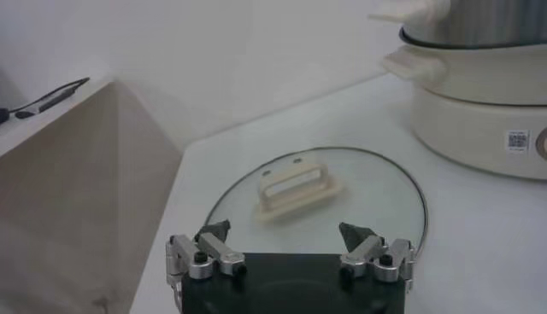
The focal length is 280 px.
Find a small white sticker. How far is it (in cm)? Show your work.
Location: (517, 136)
Endpoints: (517, 130), (517, 153)
Apparent size = 153 − 130 = 23 px
Physical size ≈ 2.3 cm
Distance = focal length × physical size / apparent size = 280 × 2.3 / 23 = 28.0 cm
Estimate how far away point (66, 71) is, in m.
0.575
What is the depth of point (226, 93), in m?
0.628
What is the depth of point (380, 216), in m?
0.318
